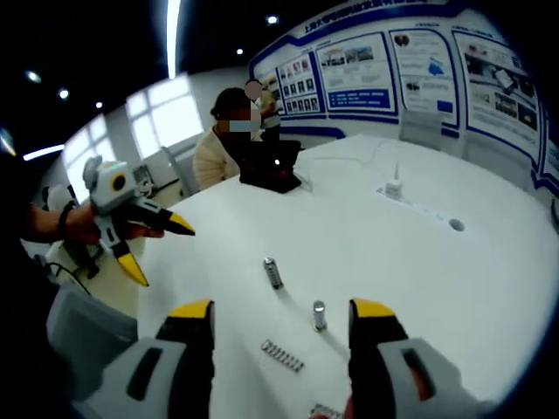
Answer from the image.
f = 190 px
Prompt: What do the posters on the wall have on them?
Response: They have blue borders with printed text and pictures.

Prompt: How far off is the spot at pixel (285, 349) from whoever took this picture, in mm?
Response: 168 millimetres

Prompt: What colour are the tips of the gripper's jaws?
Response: Yellow

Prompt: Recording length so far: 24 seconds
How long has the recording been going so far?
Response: 24 seconds

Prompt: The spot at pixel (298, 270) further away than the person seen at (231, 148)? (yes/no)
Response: no

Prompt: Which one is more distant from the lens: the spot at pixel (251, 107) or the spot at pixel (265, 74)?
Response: the spot at pixel (265, 74)

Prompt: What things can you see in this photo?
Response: There are gripper jaws, springs and small metal cylinders on a white table, a seated person with a laptop, another handheld gripper, chairs, windows and wall posters.

